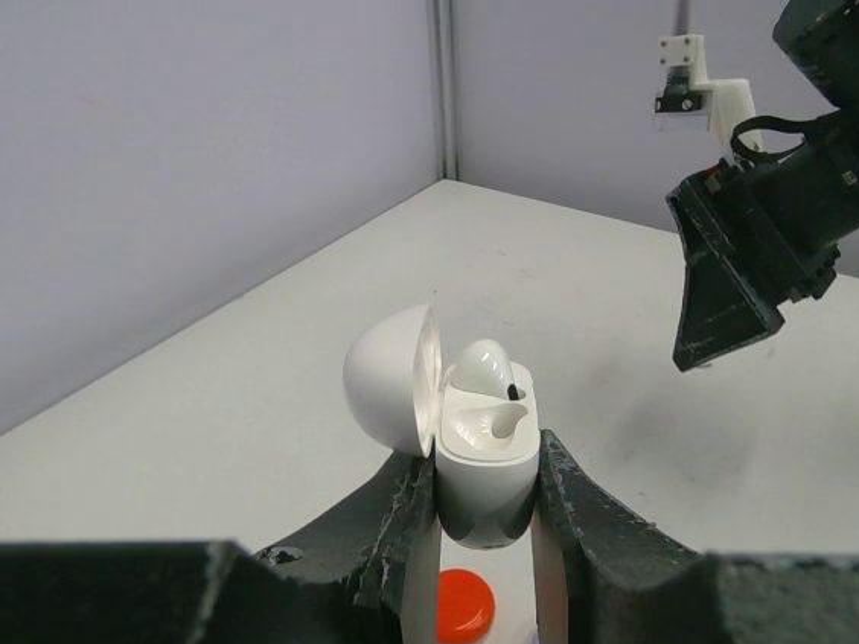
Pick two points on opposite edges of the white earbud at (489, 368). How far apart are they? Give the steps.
Real span ≈ 1.3 cm
Edges: (457, 361), (512, 373)
Span in pixels = √((512 - 457)² + (373 - 361)²) = 56 px
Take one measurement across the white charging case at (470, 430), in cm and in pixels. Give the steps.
Real span ≈ 4.8 cm
Edges: (382, 322), (533, 507)
Span in pixels = √((533 - 382)² + (507 - 322)²) = 239 px
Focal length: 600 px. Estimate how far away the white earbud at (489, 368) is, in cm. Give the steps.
Distance from the camera = focal length · real span / span in pixels = 600 · 1.3 / 56 = 13.9 cm
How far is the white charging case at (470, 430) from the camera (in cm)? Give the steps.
Distance from the camera = focal length · real span / span in pixels = 600 · 4.8 / 239 = 12.1 cm
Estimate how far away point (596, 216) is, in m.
0.82
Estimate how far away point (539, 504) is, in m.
0.11
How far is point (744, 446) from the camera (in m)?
0.49
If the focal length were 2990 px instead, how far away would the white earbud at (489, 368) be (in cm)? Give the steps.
Distance from the camera = focal length · real span / span in pixels = 2990 · 1.3 / 56 = 69.4 cm
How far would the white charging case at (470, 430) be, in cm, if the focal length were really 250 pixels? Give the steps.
Distance from the camera = focal length · real span / span in pixels = 250 · 4.8 / 239 = 5.0 cm
